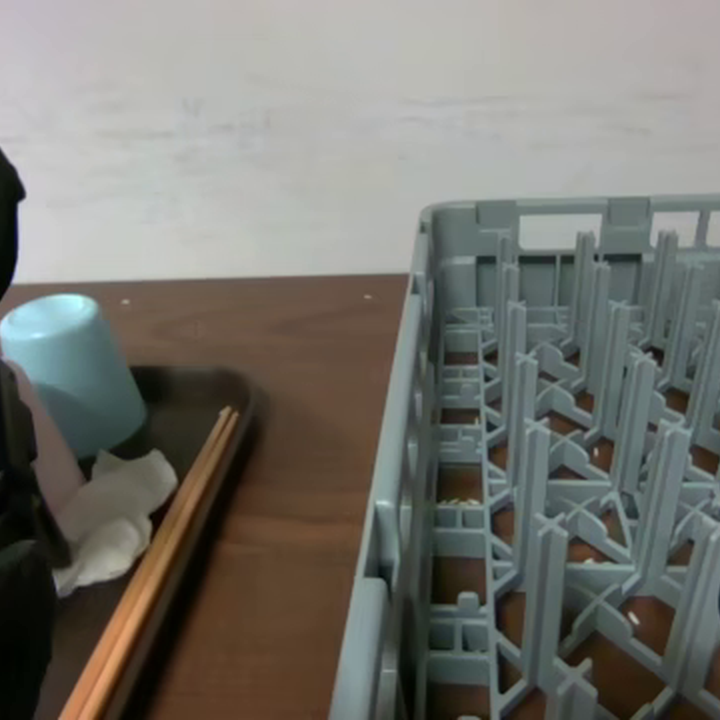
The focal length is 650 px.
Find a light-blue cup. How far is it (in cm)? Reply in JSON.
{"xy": [59, 341], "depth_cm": 36.6}
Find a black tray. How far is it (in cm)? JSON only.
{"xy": [187, 393], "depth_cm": 45.2}
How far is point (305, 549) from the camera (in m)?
0.32
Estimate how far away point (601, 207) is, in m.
0.46
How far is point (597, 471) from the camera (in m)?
0.34
